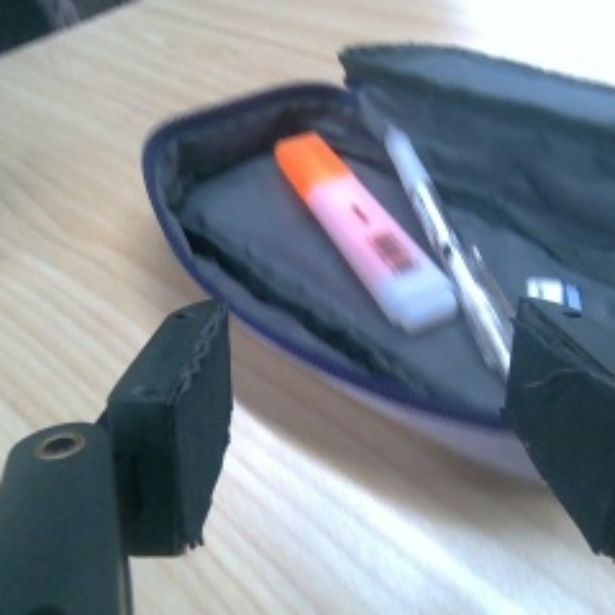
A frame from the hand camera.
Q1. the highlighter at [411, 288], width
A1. About 0.023 m

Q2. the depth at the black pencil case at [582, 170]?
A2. About 0.214 m

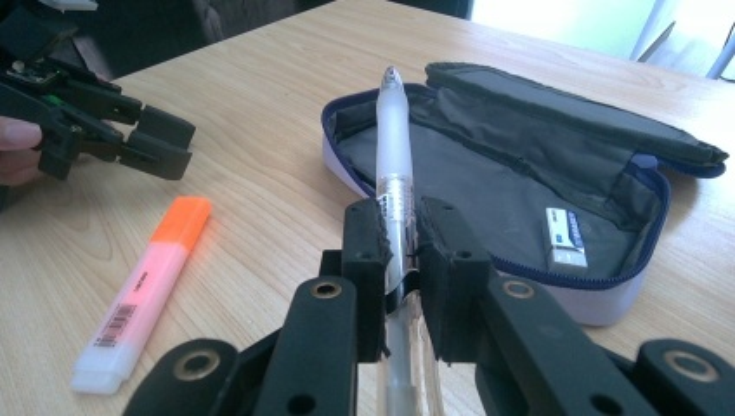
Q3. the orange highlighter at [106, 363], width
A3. About 0.023 m

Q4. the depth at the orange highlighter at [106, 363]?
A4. About 0.174 m

